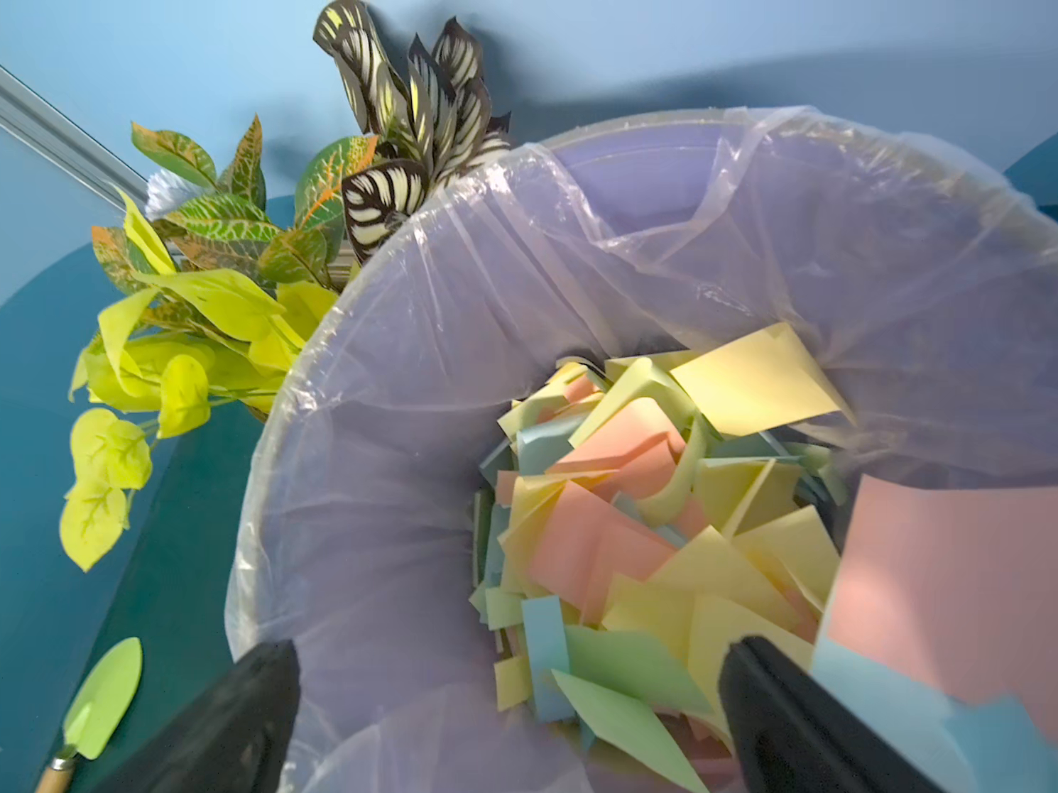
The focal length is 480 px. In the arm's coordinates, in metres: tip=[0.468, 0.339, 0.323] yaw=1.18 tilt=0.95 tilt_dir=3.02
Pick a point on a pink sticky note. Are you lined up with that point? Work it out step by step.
Pink sticky note: pixel (999, 612)
Going straight down, the gripper lands at: (609, 664)
Error right in the picture: about 0.106 m
Error up in the picture: about 0.013 m
Picture right, in the arm's axes = (cos(yaw), sin(yaw)) = (cos(1.18), sin(1.18)) = (0.381, 0.925)
Picture up, in the arm's axes = (-sin(yaw), cos(yaw)) = (-0.925, 0.381)
Move = error right * picture right + error up * picture up = 0.106 * (0.381, 0.925) + 0.013 * (-0.925, 0.381) = (0.028, 0.103) m
New position = tip + move = (0.468, 0.339) + (0.028, 0.103) = (0.496, 0.442) m
Length of the move = sqrt(0.028^2 + 0.103^2) = 0.107 m
Lined up (within 0.02 m)? 0.107 >= 0.02, so no
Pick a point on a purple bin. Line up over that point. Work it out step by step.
Purple bin: pixel (410, 370)
Going straight down, the gripper lands at: (609, 664)
Error right in the picture: about -0.067 m
Error up in the picture: about 0.111 m
Picture right, in the arm's axes = (cos(yaw), sin(yaw)) = (cos(1.18), sin(1.18)) = (0.381, 0.925)
Picture up, in the arm's axes = (-sin(yaw), cos(yaw)) = (-0.925, 0.381)
Move = error right * picture right + error up * picture up = -0.067 * (0.381, 0.925) + 0.111 * (-0.925, 0.381) = (-0.128, -0.020) m
New position = tip + move = (0.468, 0.339) + (-0.128, -0.020) = (0.340, 0.319) m
Length of the move = sqrt((-0.128)^2 + (-0.020)^2) = 0.130 m
Lined up to begin with (within 0.02 m)? 0.130 >= 0.02, so no
